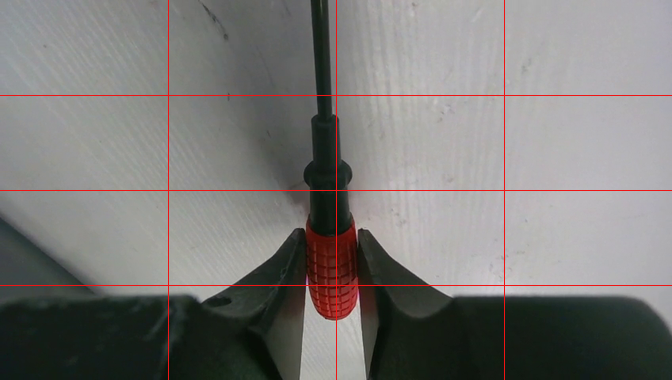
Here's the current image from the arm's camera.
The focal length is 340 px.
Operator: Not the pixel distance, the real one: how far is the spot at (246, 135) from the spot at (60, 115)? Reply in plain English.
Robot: Roughly 62 mm in a straight line.
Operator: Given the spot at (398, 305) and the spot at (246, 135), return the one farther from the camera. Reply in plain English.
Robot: The spot at (246, 135) is the farther one.
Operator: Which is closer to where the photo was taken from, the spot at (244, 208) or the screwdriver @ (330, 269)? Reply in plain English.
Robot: The screwdriver @ (330, 269) is closer.
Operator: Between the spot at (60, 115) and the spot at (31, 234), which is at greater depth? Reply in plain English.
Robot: It's the spot at (31, 234).
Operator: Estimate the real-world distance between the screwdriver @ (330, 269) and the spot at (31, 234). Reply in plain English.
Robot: Around 132 mm, point to point.
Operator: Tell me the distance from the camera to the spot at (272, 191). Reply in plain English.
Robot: Roughly 148 mm.
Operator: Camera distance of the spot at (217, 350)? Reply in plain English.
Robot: The camera is 44 mm from the spot at (217, 350).
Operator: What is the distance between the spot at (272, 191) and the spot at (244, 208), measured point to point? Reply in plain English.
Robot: 16 mm or so.
